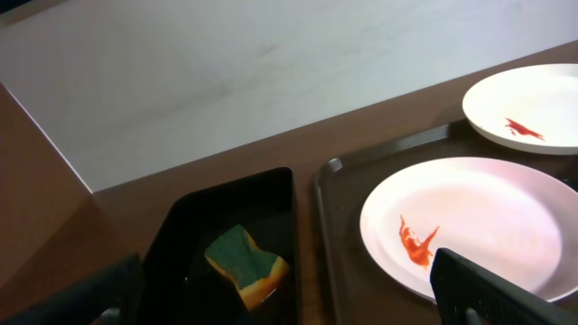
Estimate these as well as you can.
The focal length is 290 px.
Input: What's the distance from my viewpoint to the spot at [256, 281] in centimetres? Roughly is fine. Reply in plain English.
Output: I'd estimate 29 cm.
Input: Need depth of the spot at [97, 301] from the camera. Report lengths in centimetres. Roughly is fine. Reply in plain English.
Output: Depth: 7 cm.
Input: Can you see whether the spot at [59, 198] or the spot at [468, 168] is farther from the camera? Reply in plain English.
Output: The spot at [59, 198] is further.
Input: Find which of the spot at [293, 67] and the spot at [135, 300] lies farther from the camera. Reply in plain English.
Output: The spot at [293, 67] sits farther back.
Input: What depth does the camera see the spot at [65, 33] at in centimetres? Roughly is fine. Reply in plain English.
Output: It's roughly 55 cm from the lens.
